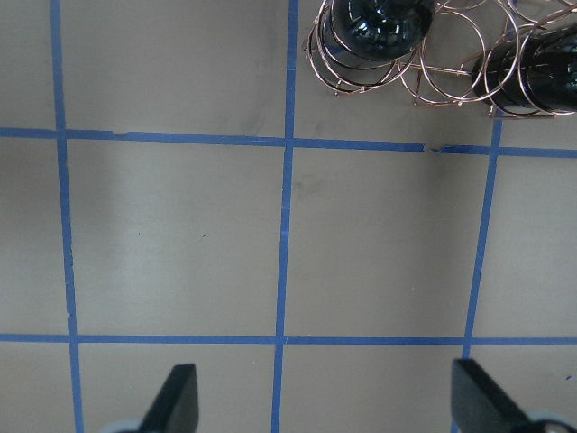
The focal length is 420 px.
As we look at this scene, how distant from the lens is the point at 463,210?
1.609 feet

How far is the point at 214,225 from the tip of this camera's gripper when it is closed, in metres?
0.335

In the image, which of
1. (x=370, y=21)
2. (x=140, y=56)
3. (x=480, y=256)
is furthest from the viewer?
(x=480, y=256)

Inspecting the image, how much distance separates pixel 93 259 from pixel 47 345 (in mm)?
123

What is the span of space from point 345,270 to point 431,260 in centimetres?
10.4

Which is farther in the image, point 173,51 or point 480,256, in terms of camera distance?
point 480,256

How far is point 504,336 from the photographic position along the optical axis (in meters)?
0.529

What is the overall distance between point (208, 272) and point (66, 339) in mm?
188

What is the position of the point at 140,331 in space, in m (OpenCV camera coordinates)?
(-0.183, 0.140, 0.496)

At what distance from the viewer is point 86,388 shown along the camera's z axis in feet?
1.660

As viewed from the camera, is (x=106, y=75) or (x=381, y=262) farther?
(x=381, y=262)

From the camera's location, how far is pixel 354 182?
0.475 meters

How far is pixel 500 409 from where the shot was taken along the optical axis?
0.365 feet

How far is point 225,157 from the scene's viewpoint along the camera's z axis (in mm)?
461

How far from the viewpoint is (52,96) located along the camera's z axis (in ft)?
1.431

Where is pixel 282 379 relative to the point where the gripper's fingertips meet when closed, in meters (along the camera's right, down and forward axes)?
(-0.025, 0.147, 0.361)

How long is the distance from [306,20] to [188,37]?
0.124 m

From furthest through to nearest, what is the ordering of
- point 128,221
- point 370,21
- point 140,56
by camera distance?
point 128,221 > point 140,56 > point 370,21

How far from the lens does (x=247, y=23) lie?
1.423ft

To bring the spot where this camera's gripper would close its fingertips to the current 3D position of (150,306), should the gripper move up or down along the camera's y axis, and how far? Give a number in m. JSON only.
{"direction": "down", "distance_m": 0.049}

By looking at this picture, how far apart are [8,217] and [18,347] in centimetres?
15.8

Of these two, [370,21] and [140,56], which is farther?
[140,56]

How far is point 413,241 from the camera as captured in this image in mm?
494

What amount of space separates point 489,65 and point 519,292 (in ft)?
0.925

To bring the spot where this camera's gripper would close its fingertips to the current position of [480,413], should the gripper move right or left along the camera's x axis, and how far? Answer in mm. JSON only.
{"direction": "right", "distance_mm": 44}

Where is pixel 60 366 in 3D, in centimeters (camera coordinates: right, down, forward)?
(-28.0, 18.4, 49.8)

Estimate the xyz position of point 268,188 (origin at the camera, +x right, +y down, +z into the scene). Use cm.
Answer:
(-2.9, -2.9, 47.0)
